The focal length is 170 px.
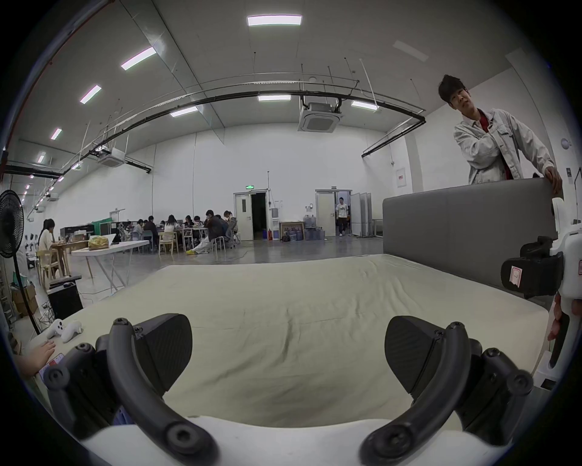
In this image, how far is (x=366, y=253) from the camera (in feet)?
12.483

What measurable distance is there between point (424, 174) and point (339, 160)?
421.2 centimetres

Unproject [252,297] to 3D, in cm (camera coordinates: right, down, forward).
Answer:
(-17.4, 28.4, 72.4)

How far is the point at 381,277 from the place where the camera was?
0.855 metres

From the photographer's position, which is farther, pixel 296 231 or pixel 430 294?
pixel 296 231

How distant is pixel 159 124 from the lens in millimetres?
4914

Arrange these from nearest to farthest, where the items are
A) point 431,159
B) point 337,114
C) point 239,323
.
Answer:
1. point 239,323
2. point 337,114
3. point 431,159

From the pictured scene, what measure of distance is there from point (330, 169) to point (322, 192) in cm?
116.5

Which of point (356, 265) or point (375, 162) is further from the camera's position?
point (375, 162)

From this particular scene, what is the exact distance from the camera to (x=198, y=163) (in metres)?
6.708

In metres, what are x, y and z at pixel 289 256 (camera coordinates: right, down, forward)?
(-0.036, 0.538, 4.009)

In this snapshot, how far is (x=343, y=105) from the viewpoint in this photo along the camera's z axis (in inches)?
217.09

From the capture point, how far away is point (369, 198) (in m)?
6.449

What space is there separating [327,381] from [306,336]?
177 millimetres

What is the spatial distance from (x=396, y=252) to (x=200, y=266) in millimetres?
1618

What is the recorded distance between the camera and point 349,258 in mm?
1361

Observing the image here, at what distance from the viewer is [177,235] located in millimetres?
4888

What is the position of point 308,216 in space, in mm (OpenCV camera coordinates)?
(721, -728, 7147)

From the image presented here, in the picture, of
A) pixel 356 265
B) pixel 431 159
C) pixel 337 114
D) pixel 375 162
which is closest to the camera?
pixel 356 265

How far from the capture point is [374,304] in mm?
589

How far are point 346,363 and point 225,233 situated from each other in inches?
207.27

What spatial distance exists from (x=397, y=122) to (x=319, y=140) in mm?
4127
